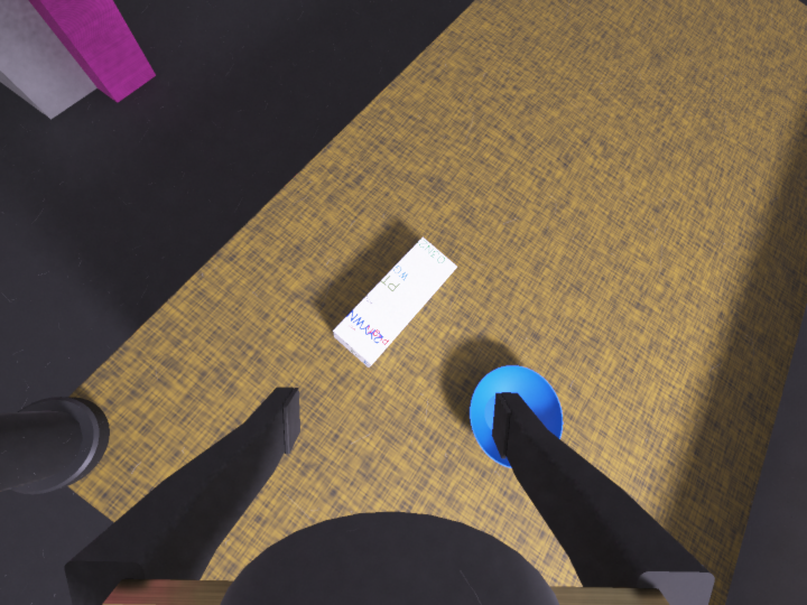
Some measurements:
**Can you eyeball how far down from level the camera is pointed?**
72 degrees

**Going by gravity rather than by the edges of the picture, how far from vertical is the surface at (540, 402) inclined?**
43 degrees

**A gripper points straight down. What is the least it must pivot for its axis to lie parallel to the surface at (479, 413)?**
49 degrees

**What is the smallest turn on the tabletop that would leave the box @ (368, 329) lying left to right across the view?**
50 degrees

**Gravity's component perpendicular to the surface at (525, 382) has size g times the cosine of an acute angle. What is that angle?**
48 degrees

